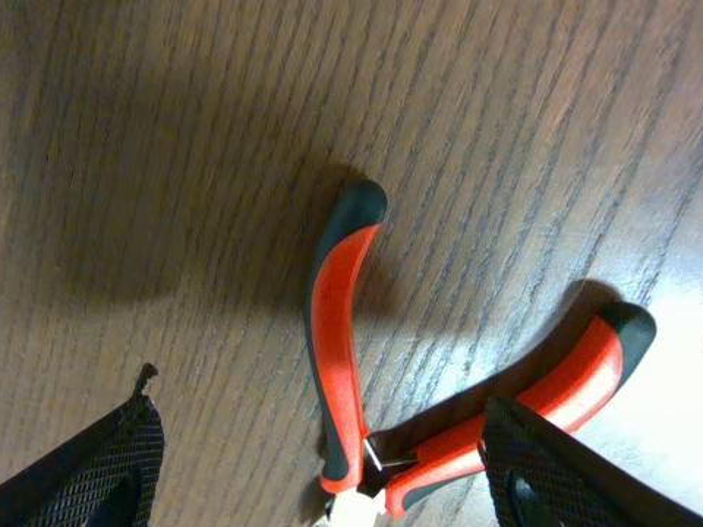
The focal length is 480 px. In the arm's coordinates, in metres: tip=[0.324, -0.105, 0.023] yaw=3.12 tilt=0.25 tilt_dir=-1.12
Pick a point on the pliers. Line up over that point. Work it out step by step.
Pliers: pixel (573, 393)
Going straight down, the gripper lands at: (330, 380)
Error right in the picture ≈ 0.058 m
Error up in the picture ≈ 0.000 m
Picture right, in the arm's axes = (cos(yaw), sin(yaw)) = (cos(3.12), sin(3.12)) = (-1.000, 0.022)
Picture up, in the arm's axes = (-sin(yaw), cos(yaw)) = (-0.022, -1.000)
Move = error right · picture right + error up · picture up = 0.058 · (-1.000, 0.022) + 0.000 · (-0.022, -1.000) = (-0.058, 0.001) m
Goal = tip + move = (0.324, -0.105) + (-0.058, 0.001) = (0.266, -0.104) m
Length of the move = √((-0.058)² + 0.001²) = 0.058 m
Lined up before the move (within 0.02 m)? 0.058 ≥ 0.02, so no
